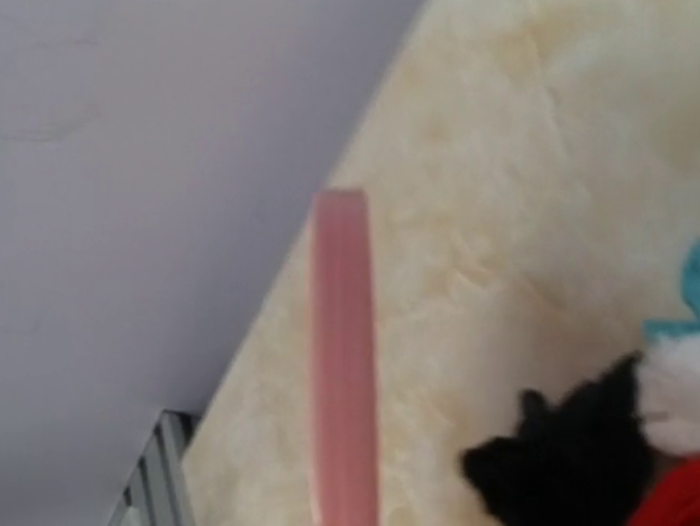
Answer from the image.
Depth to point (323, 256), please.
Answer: approx. 13.6 cm
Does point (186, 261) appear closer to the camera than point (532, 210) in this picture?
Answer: nope
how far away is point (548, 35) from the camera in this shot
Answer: approx. 29.3 cm
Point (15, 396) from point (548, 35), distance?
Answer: approx. 37.6 cm
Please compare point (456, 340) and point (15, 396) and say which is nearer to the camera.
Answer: point (456, 340)
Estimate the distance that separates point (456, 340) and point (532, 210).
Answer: approx. 5.3 cm
